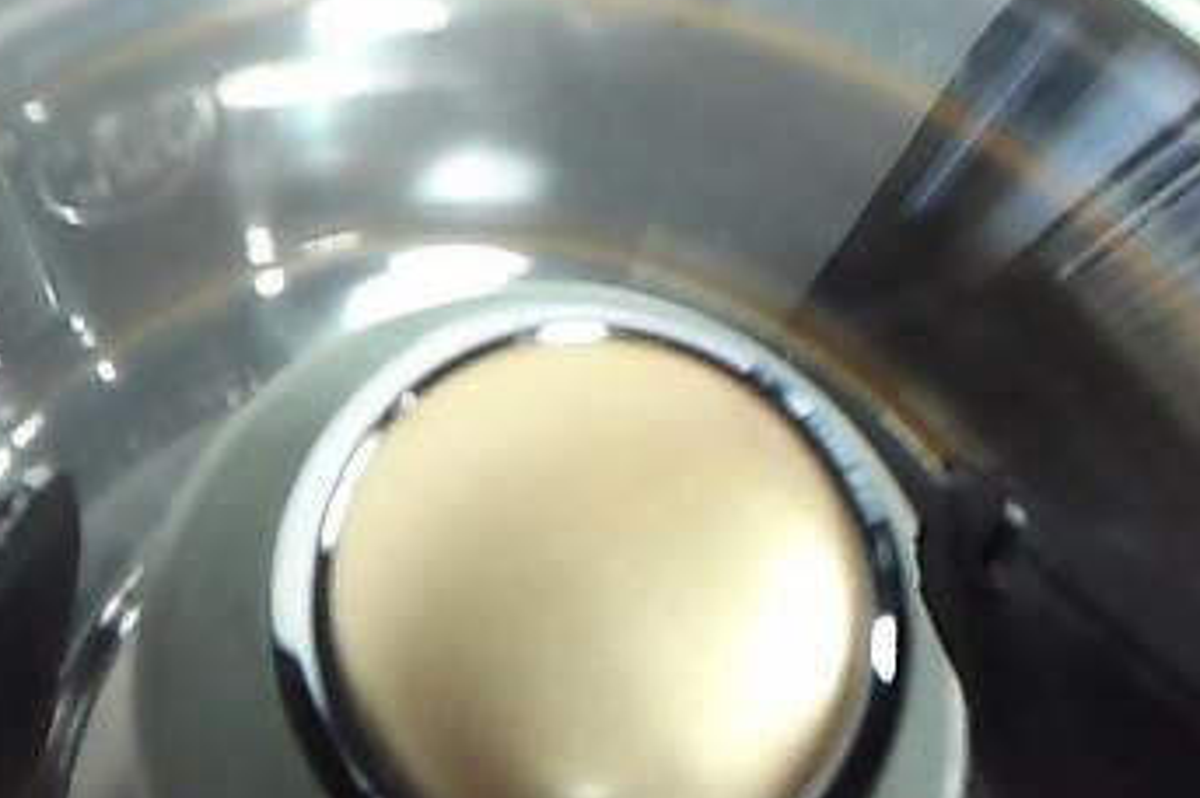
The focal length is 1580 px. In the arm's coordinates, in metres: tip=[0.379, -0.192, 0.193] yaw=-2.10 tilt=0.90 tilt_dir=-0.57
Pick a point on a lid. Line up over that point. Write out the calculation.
Lid: pixel (250, 82)
Going straight down, the gripper lands at: (504, 519)
Error right in the image: about -0.033 m
Error up in the image: about 0.082 m
Image right, in the arm's axes = (cos(yaw), sin(yaw)) = (cos(-2.10), sin(-2.10)) = (-0.505, -0.863)
Image up, in the arm's axes = (-sin(yaw), cos(yaw)) = (0.863, -0.505)
Move = error right * image right + error up * image up = -0.033 * (-0.505, -0.863) + 0.082 * (0.863, -0.505) = (0.087, -0.013) m
New position = tip + move = (0.379, -0.192) + (0.087, -0.013) = (0.466, -0.205) m
Distance to move = sqrt(0.087^2 + (-0.013)^2) = 0.088 m
Lined up before moving (within 0.02 m)? 0.088 >= 0.02, so no
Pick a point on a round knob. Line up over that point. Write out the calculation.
Round knob: pixel (600, 589)
Going straight down, the gripper lands at: (504, 519)
Error right in the image: about 0.005 m
Error up in the image: about -0.011 m
Image right, in the arm's axes = (cos(yaw), sin(yaw)) = (cos(-2.10), sin(-2.10)) = (-0.505, -0.863)
Image up, in the arm's axes = (-sin(yaw), cos(yaw)) = (0.863, -0.505)
Move = error right * image right + error up * image up = 0.005 * (-0.505, -0.863) + (-0.011) * (0.863, -0.505) = (-0.012, 0.001) m
New position = tip + move = (0.379, -0.192) + (-0.012, 0.001) = (0.367, -0.191) m
Distance to move = sqrt((-0.012)^2 + 0.001^2) = 0.012 m
Lined up before moving (within 0.02 m)? 0.012 < 0.02, so yes
